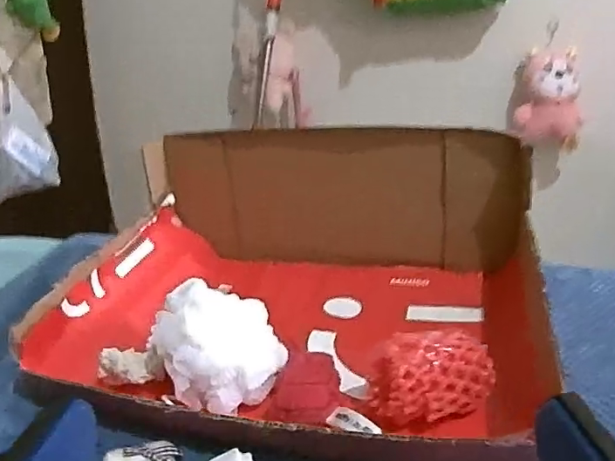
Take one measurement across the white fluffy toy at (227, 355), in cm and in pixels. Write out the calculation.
True span: about 8.5 cm
Edges: (152, 328), (278, 373)
Span in the image = sqrt((278 - 152)^2 + (373 - 328)^2) = 134 px
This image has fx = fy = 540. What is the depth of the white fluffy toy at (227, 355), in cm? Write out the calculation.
Distance = focal length * true span / span in the image = 540 * 8.5 / 134 = 34.3 cm
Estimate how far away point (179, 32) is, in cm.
147.3
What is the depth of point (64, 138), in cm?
155.3
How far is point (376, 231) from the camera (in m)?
0.506
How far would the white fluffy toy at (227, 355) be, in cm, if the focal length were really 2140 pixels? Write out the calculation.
Distance = focal length * true span / span in the image = 2140 * 8.5 / 134 = 135.7 cm
